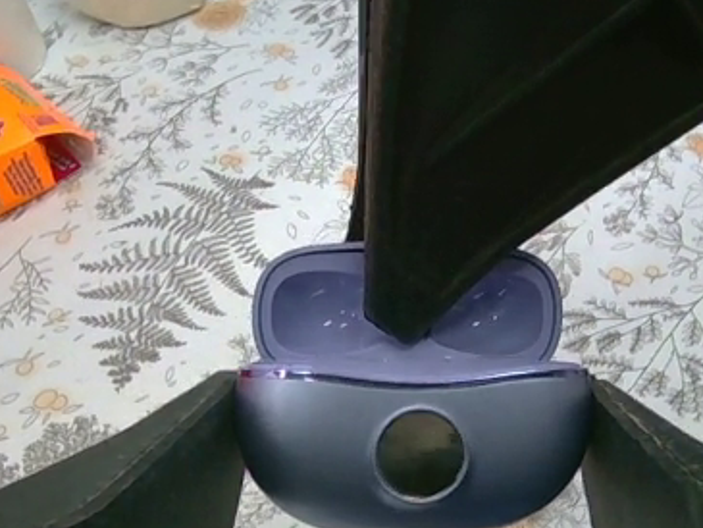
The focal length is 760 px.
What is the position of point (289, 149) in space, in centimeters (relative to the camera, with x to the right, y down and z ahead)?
(-3.8, -7.2, 48.8)

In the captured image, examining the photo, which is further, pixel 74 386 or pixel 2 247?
pixel 2 247

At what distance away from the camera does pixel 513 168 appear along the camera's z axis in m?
0.134

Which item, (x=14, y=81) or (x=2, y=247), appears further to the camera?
(x=14, y=81)

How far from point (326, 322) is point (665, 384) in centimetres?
26.6

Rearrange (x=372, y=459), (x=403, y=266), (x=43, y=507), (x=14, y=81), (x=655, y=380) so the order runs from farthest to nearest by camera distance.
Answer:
1. (x=14, y=81)
2. (x=655, y=380)
3. (x=403, y=266)
4. (x=372, y=459)
5. (x=43, y=507)

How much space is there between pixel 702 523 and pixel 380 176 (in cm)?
8.0

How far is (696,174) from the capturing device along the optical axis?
1.478 ft

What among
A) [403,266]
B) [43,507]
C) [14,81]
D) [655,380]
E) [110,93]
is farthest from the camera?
[110,93]

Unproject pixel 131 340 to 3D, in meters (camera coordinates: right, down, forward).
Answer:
(-0.113, 0.040, 0.401)

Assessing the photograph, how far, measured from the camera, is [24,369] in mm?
394

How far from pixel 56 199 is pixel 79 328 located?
4.05 inches

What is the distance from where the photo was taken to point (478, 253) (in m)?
0.143

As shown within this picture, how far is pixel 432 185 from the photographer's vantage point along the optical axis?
13.6 cm

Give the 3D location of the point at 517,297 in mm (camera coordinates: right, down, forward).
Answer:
(34, 7, 153)

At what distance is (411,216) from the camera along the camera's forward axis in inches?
5.46

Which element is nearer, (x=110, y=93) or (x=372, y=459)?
(x=372, y=459)

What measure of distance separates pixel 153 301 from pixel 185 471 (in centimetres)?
31.8

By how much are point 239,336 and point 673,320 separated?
22.7 cm

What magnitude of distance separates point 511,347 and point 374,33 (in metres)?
0.066

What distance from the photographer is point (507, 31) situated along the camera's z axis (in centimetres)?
12.2

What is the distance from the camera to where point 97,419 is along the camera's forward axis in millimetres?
372

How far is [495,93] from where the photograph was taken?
0.127m
